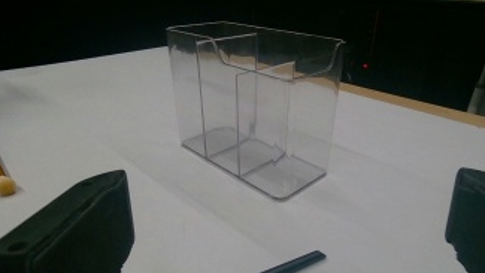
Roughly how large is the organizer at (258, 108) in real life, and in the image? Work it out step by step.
Actual size ~ 12.1 cm
Opposite edges: (238, 176), (257, 28)
Size in the image = sqrt((257 - 238)**2 + (176 - 28)**2) = 149 px
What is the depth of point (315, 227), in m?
0.20
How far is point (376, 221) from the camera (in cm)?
21.1
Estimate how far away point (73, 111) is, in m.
0.37
